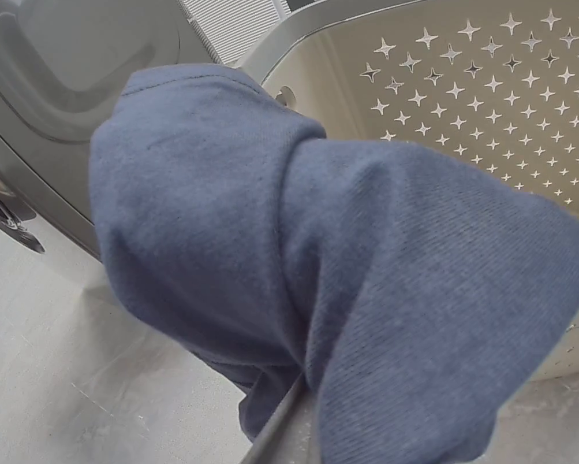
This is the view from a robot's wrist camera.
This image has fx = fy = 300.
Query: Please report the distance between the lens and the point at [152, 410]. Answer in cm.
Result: 47.3 cm
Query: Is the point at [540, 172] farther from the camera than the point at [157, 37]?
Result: no
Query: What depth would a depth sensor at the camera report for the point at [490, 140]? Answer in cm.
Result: 28.2 cm
